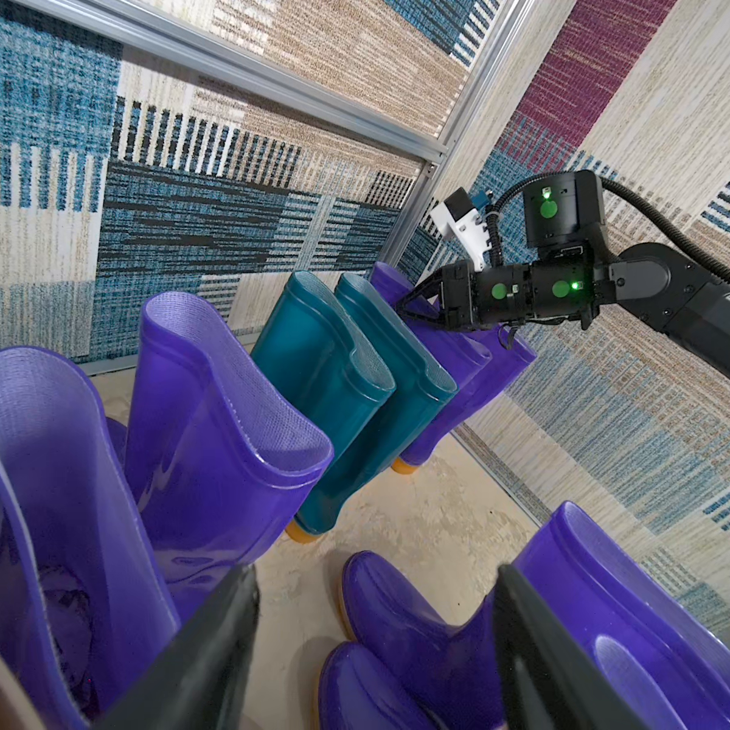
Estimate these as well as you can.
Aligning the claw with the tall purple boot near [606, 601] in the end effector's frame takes 16.7 cm right and 19.9 cm down.
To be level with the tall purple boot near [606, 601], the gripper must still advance 12.8 cm.
